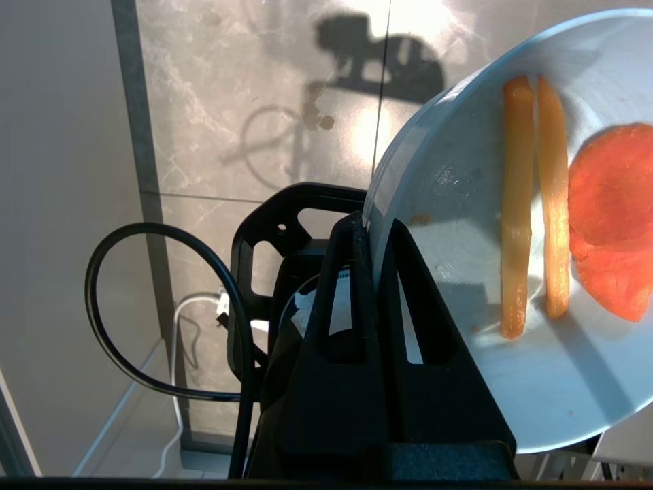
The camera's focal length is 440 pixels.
**How far is pixel (13, 94) from me, looking through this camera? Roughly is fine. Don't use digits.**
Forty-three centimetres

**Could you check if pixel (145, 444) is closer to the camera than 200 centimetres? True or false?**
True

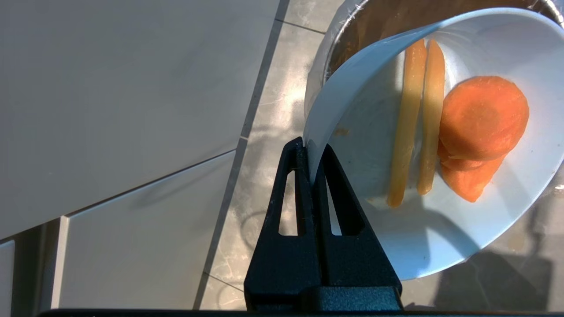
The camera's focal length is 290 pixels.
**How far is pixel (465, 51) from me, looking through this camera? Roughly is fine. Don't use digits.**
Twelve centimetres

**Could you check if the dish seen at (440, 237) is closer to the camera than 7 centimetres? True or false?**
False

